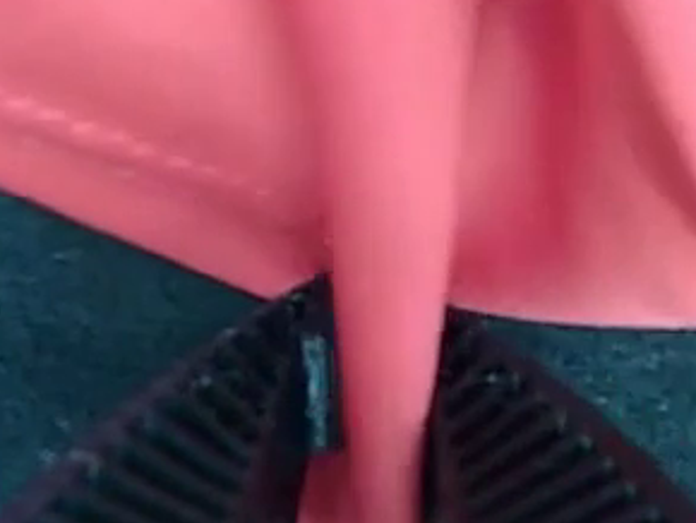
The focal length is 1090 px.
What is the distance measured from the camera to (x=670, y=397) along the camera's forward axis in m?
0.13

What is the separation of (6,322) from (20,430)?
1.9cm

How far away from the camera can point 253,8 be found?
10.5 centimetres

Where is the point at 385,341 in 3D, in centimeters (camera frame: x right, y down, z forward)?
(0.4, 0.8, 11.5)

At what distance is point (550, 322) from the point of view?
0.12 metres

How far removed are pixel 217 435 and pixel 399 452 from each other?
0.075 feet

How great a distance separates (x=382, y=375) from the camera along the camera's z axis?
0.12 m

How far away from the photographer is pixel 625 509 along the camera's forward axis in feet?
0.31

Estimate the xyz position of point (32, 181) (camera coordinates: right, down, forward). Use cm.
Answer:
(-3.4, -0.9, 12.1)

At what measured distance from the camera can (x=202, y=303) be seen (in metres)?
0.13

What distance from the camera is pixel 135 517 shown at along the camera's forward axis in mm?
97

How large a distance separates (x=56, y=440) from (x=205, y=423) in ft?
0.17

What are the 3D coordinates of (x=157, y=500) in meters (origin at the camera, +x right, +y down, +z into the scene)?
(-0.016, 0.020, 0.098)

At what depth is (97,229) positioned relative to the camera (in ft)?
0.41

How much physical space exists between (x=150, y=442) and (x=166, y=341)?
34 millimetres

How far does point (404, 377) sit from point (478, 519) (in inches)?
0.87

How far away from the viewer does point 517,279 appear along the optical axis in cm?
12.2
